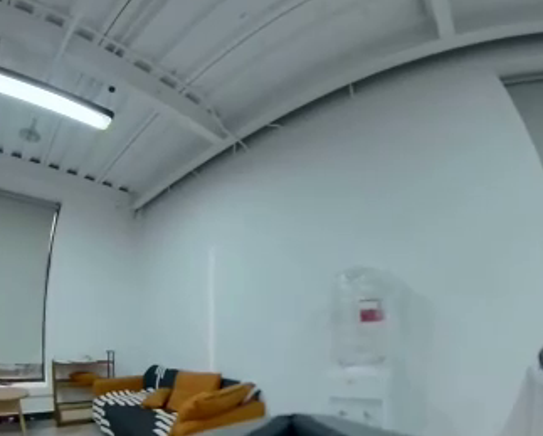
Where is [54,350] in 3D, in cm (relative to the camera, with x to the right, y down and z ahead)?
(-251.6, 132.7, 210.2)

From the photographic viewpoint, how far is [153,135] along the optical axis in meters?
2.63

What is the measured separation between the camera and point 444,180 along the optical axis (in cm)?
129.8

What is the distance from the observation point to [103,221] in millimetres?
3238

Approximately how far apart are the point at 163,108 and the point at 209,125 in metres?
0.44

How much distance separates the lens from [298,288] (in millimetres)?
1630

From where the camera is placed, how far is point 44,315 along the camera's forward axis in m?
2.20

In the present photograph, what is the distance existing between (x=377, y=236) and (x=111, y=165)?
3.20 metres

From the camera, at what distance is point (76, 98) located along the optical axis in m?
1.60

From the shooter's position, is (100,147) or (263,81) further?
(100,147)

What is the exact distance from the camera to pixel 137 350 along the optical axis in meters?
2.73

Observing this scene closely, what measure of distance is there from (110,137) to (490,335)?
354.4 centimetres

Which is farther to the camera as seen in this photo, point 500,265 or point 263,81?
point 263,81

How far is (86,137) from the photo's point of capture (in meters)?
2.49

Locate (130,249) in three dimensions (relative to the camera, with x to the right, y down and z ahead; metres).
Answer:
(-2.021, 0.375, 3.379)

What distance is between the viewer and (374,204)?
1517 millimetres

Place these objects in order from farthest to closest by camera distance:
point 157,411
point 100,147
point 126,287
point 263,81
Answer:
1. point 126,287
2. point 100,147
3. point 263,81
4. point 157,411

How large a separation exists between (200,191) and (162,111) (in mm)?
943

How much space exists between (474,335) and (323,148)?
1.56 m

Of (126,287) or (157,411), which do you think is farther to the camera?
(126,287)

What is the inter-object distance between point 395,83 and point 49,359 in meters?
4.20

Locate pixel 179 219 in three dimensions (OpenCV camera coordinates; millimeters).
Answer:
(-1073, -9, 2915)

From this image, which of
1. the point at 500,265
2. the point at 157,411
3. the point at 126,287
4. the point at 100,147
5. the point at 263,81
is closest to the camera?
the point at 500,265
